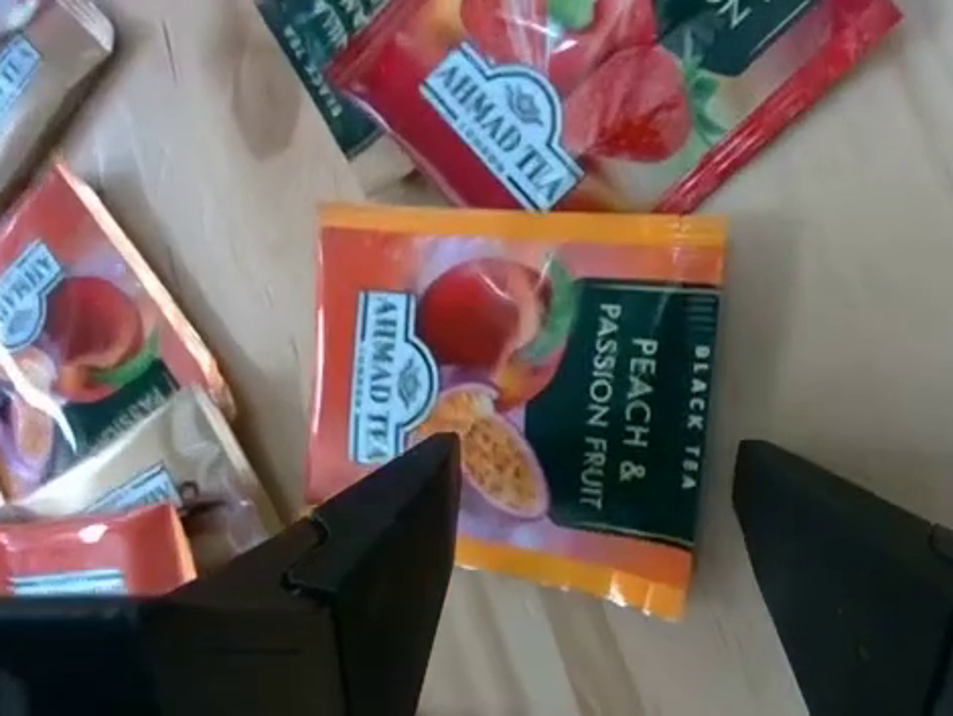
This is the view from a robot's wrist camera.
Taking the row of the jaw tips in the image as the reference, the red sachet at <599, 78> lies above it.
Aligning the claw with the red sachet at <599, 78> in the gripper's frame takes 0.1 inches left and 2.4 inches up.
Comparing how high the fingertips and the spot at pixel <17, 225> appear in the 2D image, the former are lower.
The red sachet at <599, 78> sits 2.6 inches from the gripper's fingertips.
